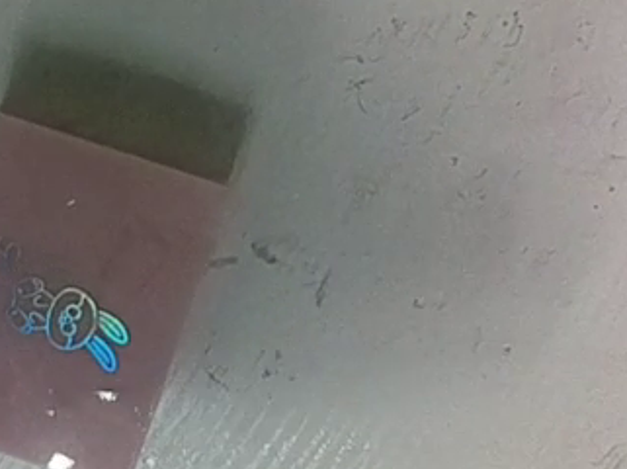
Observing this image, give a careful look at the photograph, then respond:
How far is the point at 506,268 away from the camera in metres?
0.156

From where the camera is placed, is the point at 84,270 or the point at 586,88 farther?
the point at 586,88

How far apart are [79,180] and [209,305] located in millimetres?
40

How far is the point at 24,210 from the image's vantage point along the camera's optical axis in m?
0.124

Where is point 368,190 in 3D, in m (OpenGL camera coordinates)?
(0.012, 0.009, -0.145)

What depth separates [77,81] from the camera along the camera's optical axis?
0.424ft

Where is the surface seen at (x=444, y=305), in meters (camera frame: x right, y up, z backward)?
(0.031, -0.017, -0.155)

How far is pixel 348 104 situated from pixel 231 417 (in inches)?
2.95

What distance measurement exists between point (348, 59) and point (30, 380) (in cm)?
9.6

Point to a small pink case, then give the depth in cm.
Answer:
[83,321], 13.0 cm

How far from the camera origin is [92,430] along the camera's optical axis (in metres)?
0.137

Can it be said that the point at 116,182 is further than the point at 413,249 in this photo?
No

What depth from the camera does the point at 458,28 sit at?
0.142 meters

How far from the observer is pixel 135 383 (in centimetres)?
13.7

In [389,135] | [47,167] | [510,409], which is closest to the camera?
[47,167]

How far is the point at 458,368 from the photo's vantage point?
159mm

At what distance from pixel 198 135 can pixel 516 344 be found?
0.301 feet

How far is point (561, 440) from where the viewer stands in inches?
6.71
